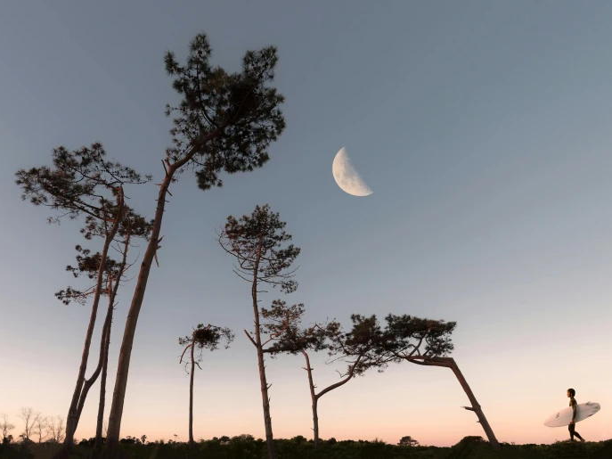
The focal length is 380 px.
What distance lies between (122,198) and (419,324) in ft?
55.4

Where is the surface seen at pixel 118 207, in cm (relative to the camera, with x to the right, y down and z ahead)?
(-892, -107, 1793)

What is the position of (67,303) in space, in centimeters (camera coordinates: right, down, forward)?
(-1247, 385, 1975)

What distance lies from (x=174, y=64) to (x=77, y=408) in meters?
13.1

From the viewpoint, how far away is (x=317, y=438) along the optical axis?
2132 cm

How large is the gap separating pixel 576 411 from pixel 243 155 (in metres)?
13.3

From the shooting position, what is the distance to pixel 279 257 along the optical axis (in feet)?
71.2

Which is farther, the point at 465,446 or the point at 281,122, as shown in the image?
the point at 465,446

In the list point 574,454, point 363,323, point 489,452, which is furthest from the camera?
point 363,323

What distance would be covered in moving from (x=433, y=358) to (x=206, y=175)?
16370 mm

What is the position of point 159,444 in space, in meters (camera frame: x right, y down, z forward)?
(-8.85, 12.98, 22.86)

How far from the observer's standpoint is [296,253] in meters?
21.8

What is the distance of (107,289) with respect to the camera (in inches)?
801

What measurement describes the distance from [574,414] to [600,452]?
5350 millimetres

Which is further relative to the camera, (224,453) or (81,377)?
(224,453)

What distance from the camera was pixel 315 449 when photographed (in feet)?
67.1

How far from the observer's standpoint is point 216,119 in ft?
43.0

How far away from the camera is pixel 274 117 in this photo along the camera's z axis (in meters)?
13.5

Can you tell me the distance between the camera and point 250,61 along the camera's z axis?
41.7 feet

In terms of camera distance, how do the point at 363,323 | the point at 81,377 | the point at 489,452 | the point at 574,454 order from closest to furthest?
the point at 574,454 → the point at 81,377 → the point at 489,452 → the point at 363,323

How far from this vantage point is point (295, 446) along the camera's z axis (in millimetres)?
20433

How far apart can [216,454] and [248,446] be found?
1551 mm
